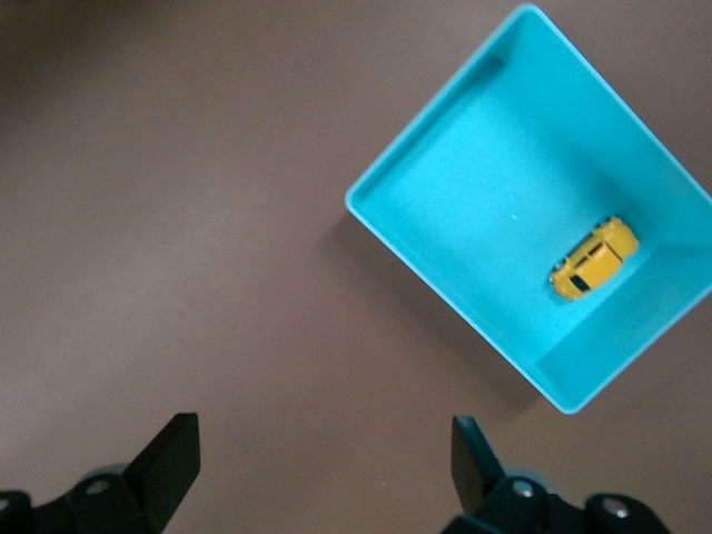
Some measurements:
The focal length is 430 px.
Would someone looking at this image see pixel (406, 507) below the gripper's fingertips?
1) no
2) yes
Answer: 2
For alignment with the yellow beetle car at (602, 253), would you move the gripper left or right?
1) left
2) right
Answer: 2
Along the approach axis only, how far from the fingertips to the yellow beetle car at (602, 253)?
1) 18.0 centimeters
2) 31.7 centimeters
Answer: 2
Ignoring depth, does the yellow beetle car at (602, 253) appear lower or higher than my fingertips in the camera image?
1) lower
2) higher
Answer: 2
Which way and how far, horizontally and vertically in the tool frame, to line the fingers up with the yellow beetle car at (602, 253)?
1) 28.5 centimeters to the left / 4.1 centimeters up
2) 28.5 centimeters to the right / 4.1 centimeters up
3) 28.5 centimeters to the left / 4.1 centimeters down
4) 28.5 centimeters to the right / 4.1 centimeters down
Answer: 2
